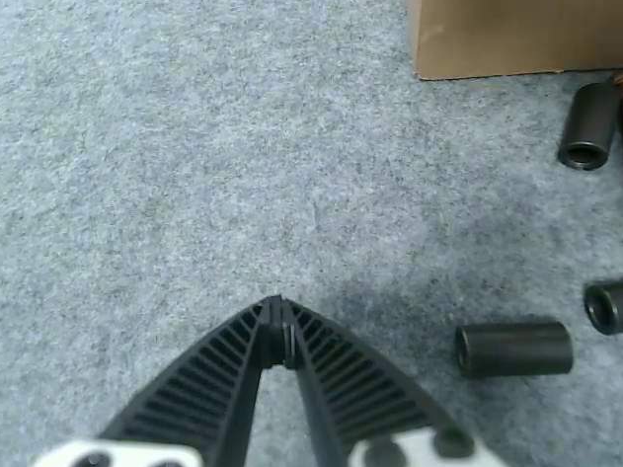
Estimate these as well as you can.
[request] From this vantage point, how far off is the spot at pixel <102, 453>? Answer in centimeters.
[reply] around 7.1 cm
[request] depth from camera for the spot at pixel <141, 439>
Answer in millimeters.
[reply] around 77 mm
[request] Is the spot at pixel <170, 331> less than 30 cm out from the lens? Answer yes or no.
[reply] yes
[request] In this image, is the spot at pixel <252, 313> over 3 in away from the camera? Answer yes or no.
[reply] yes
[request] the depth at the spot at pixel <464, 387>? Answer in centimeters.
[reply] around 16.0 cm
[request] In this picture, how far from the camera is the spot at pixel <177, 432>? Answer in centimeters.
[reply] around 7.9 cm
